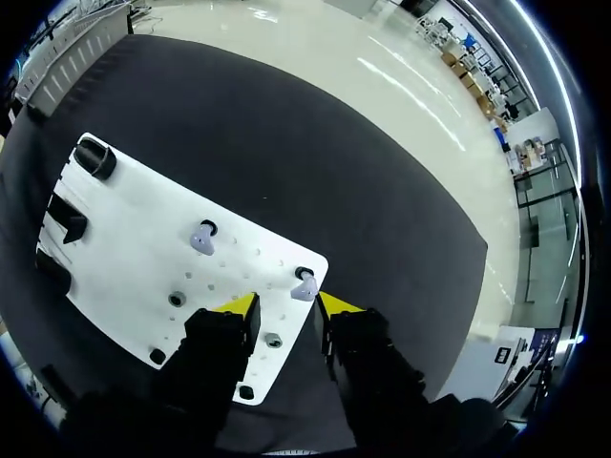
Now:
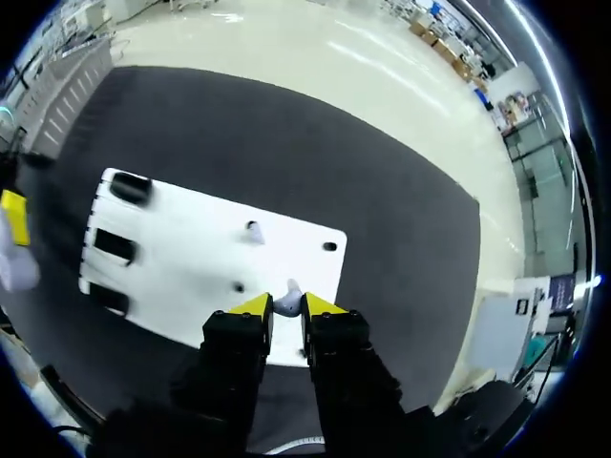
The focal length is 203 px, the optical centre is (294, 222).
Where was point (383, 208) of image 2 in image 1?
[379, 236]
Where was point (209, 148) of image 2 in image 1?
[187, 127]
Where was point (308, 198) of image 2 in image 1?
[288, 207]
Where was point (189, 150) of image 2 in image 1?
[166, 126]
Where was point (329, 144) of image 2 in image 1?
[329, 148]
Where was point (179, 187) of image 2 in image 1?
[144, 165]
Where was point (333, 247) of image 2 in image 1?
[308, 274]
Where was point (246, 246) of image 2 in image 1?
[196, 249]
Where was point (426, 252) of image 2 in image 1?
[420, 295]
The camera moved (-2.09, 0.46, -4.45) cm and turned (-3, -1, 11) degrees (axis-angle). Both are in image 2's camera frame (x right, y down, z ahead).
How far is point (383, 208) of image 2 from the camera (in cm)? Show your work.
In image 1: (379, 236)
Lens distortion: too large to triangulate
Depth ≈ 23.9 cm
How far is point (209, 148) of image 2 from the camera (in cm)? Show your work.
In image 1: (187, 127)
Lens distortion: too large to triangulate
Depth ≈ 20.0 cm
